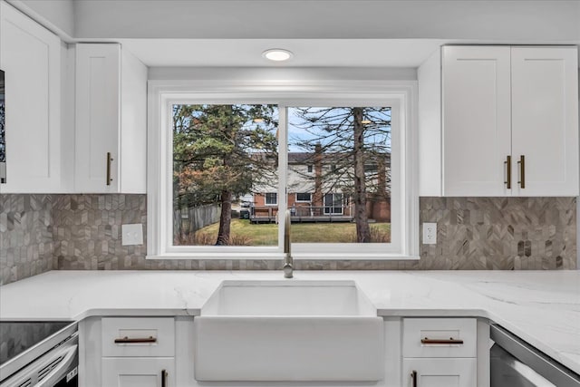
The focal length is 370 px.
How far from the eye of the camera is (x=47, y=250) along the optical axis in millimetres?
1934

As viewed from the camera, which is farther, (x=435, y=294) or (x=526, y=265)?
(x=526, y=265)

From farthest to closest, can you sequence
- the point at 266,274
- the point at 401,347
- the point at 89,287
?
the point at 266,274
the point at 89,287
the point at 401,347

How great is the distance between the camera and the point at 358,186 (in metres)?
2.13

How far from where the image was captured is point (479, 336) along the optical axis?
132 cm

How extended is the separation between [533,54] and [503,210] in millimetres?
798

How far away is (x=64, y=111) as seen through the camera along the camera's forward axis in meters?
1.67

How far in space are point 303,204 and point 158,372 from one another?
114 centimetres

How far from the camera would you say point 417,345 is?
133 centimetres

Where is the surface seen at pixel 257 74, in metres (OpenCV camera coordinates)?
(-0.17, -0.64, 1.98)

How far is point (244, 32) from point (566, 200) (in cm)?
191

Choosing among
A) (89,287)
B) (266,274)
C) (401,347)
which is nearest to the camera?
(401,347)

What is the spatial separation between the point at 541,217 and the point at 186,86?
2059 millimetres

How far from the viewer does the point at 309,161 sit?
2.12m

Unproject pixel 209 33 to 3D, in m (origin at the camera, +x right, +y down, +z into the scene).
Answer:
(-0.36, -0.71, 1.63)

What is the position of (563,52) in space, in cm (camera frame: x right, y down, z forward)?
(125, -65, 168)

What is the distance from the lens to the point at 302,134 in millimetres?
2115

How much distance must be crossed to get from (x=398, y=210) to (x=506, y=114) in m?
0.73

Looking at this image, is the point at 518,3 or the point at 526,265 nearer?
the point at 518,3

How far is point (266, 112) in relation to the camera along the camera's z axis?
6.91 feet

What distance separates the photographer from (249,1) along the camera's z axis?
64.4 inches

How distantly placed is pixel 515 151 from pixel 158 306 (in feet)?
5.45

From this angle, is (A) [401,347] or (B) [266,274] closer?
(A) [401,347]
